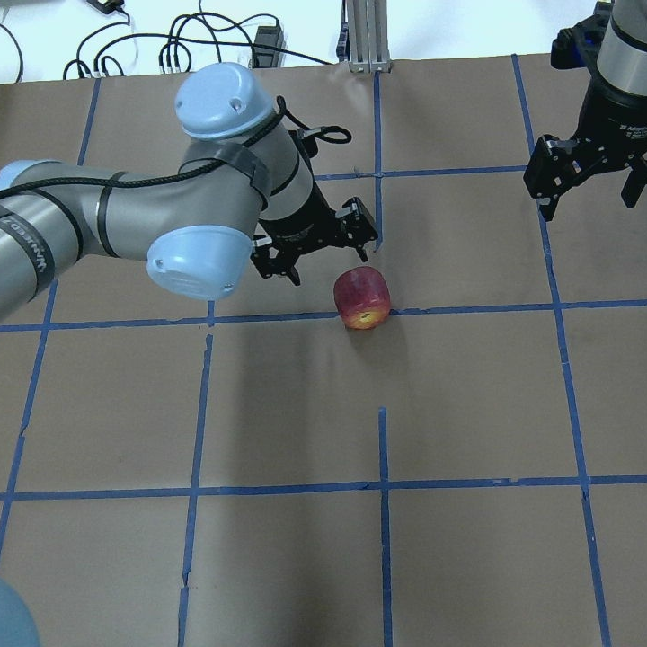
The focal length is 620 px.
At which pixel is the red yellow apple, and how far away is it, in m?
(361, 294), 0.827 m
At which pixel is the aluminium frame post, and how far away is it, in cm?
(367, 20), 97.3 cm
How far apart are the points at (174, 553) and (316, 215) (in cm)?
45.1
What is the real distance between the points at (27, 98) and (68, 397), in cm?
58.2
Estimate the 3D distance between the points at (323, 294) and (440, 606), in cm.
43.6
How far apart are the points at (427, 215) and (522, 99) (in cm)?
28.0
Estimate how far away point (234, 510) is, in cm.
78.1
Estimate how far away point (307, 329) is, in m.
0.88
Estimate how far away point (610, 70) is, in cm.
51.0
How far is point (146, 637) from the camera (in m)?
0.73
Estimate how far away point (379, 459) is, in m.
0.80
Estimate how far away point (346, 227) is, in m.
0.73
